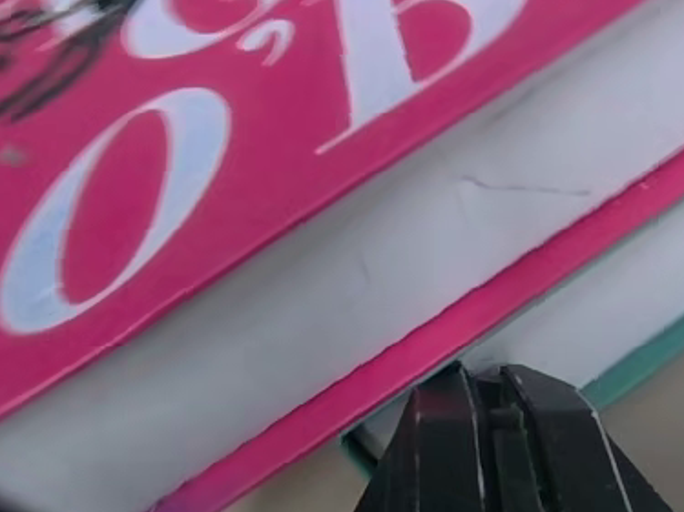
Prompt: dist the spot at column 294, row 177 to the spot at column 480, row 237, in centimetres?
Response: 2.3 cm

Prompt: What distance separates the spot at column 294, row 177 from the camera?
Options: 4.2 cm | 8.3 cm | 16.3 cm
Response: 8.3 cm

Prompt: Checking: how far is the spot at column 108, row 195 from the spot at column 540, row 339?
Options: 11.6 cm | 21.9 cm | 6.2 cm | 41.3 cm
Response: 6.2 cm

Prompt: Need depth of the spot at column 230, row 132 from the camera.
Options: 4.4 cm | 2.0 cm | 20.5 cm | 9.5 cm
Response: 9.5 cm

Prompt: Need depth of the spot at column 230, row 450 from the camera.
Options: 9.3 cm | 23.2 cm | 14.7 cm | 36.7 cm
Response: 9.3 cm

